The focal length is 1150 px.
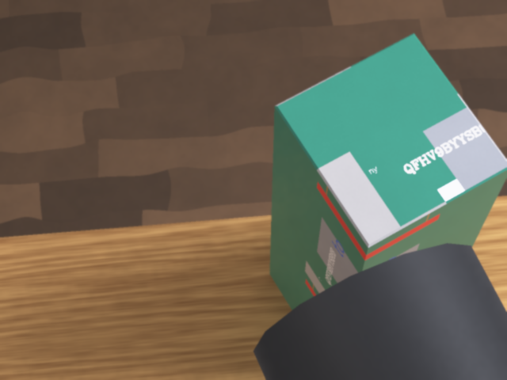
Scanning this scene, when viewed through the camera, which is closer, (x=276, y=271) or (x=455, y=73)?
(x=276, y=271)

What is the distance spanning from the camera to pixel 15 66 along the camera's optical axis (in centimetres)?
171.7

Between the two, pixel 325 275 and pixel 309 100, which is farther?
pixel 325 275

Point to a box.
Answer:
(375, 170)

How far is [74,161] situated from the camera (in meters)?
1.656

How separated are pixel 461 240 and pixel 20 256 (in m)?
0.270

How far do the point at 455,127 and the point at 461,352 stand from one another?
0.176 meters

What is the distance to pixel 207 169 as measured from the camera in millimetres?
1651

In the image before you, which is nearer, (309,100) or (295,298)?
(309,100)

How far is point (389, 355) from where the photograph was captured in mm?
294

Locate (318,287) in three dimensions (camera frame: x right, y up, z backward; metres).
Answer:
(0.031, -0.047, -0.553)

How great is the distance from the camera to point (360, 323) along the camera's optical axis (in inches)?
11.74

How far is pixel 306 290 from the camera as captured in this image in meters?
0.583

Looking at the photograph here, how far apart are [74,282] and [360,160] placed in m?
0.255

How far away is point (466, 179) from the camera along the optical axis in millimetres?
447

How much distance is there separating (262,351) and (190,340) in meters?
0.321

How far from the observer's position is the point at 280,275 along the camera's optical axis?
627mm

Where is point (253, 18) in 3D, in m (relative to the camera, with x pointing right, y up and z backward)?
(0.001, 0.260, -1.748)
